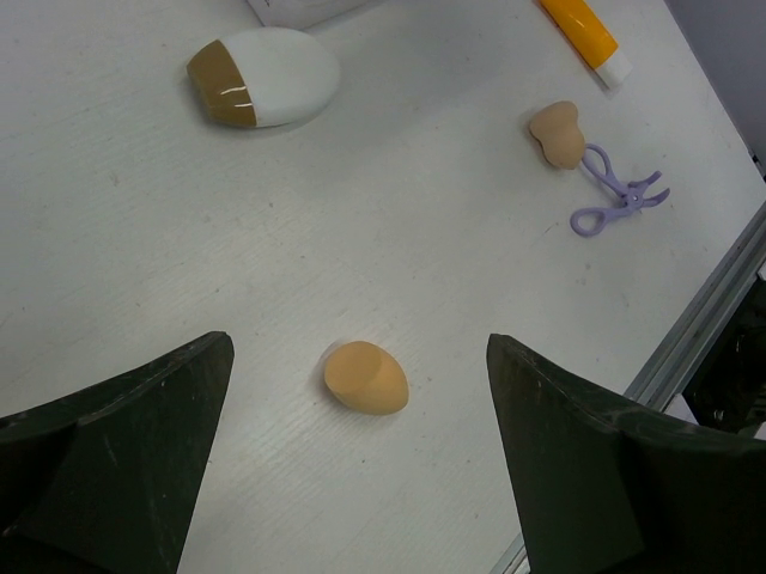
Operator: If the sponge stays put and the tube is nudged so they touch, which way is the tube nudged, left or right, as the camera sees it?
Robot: Left.
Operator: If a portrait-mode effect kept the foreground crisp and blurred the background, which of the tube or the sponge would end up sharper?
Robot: The sponge.
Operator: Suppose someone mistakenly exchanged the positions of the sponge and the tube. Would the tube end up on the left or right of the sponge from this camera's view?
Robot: Left.
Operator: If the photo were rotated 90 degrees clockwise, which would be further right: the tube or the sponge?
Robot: The tube.
